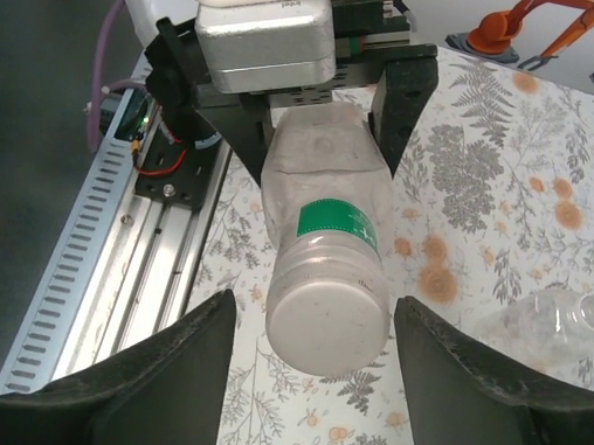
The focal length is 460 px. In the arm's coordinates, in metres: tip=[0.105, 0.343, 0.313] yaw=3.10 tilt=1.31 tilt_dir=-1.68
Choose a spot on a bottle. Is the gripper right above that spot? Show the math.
Bottle: pixel (325, 172)
Where the gripper would land: (313, 304)
Gap right in the picture ≈ 0.009 m
Gap up in the picture ≈ 0.068 m
Picture right, in the arm's axes = (cos(yaw), sin(yaw)) = (cos(3.10), sin(3.10)) = (-0.999, 0.042)
Picture up, in the arm's axes = (-sin(yaw), cos(yaw)) = (-0.042, -0.999)
Move = gap right × picture right + gap up × picture up = 0.009 × (-0.999, 0.042) + 0.068 × (-0.042, -0.999) = (-0.012, -0.068) m
New position = tip + move = (0.105, 0.343) + (-0.012, -0.068) = (0.093, 0.275) m
Length of the move = √((-0.012)² + (-0.068)²) = 0.069 m
Lined up (within 0.02 m)? 0.069 ≥ 0.02, so no
